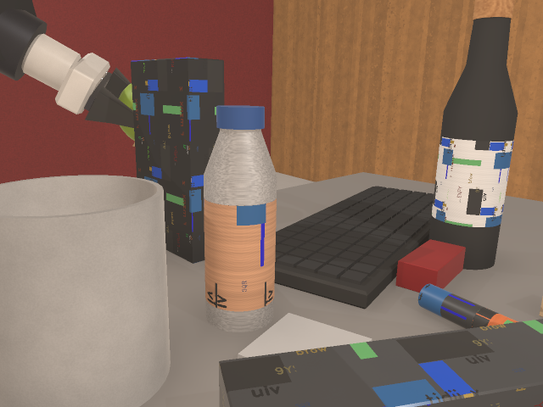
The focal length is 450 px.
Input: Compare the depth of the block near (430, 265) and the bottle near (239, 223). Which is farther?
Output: the block
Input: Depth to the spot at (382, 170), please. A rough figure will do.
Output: approx. 11 feet
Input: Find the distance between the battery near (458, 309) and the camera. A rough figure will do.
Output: approx. 1 foot
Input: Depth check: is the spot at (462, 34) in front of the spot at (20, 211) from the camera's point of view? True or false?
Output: false
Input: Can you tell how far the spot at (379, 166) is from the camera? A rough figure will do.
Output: approx. 11 feet
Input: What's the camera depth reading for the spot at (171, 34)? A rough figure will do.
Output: approx. 12 feet
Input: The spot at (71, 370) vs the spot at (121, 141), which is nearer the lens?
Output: the spot at (71, 370)
